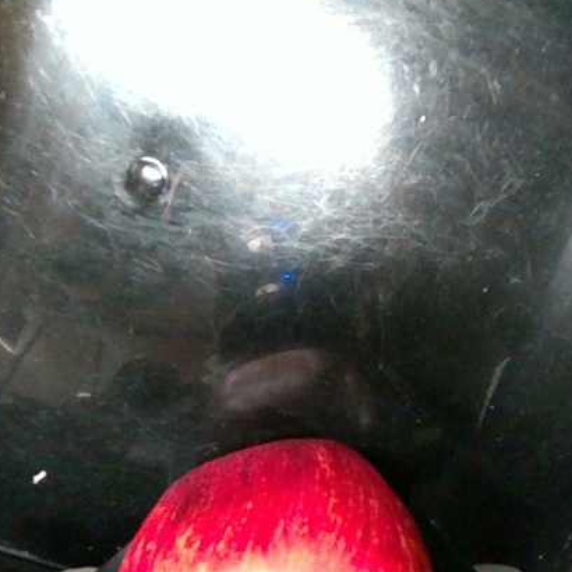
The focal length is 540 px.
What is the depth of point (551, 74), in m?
0.13
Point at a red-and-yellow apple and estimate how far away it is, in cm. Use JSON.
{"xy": [276, 554], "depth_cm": 8.5}
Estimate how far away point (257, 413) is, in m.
0.14
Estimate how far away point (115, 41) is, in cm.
12.2
